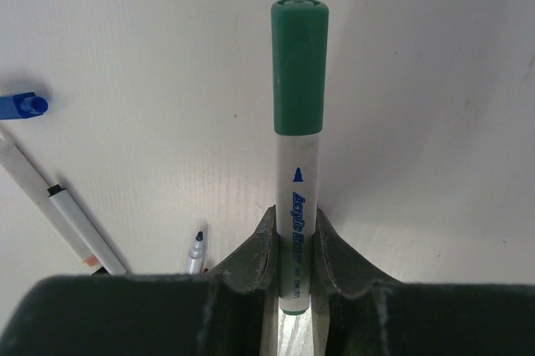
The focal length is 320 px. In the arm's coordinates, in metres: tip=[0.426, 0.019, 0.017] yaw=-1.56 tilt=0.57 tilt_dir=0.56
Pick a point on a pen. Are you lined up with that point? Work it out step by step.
Pen: at (299, 15)
Going straight down, the gripper lands at: (301, 208)
Offset right in the image ≈ 0.016 m
Offset up in the image ≈ 0.080 m
Image right, in the arm's axes = (cos(yaw), sin(yaw)) = (cos(-1.56), sin(-1.56)) = (0.011, -1.000)
Image up, in the arm's axes = (-sin(yaw), cos(yaw)) = (1.000, 0.011)
Move = offset right × image right + offset up × image up = 0.016 × (0.011, -1.000) + 0.080 × (1.000, 0.011) = (0.080, -0.015) m
Target = tip + move = (0.426, 0.019) + (0.080, -0.015) = (0.506, 0.004) m
Length of the move = √(0.080² + (-0.015)²) = 0.081 m
Lined up (within 0.02 m)? 0.081 ≥ 0.02, so no
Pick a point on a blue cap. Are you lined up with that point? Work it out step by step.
Blue cap: at (23, 105)
Going straight down, the gripper lands at: (301, 208)
Offset right in the image ≈ -0.153 m
Offset up in the image ≈ 0.042 m
Image right, in the arm's axes = (cos(yaw), sin(yaw)) = (cos(-1.56), sin(-1.56)) = (0.011, -1.000)
Image up, in the arm's axes = (-sin(yaw), cos(yaw)) = (1.000, 0.011)
Move = offset right × image right + offset up × image up = -0.153 × (0.011, -1.000) + 0.042 × (1.000, 0.011) = (0.040, 0.153) m
Target = tip + move = (0.426, 0.019) + (0.040, 0.153) = (0.466, 0.172) m
Length of the move = √(0.040² + 0.153²) = 0.158 m
Lined up (within 0.02 m)? 0.158 ≥ 0.02, so no
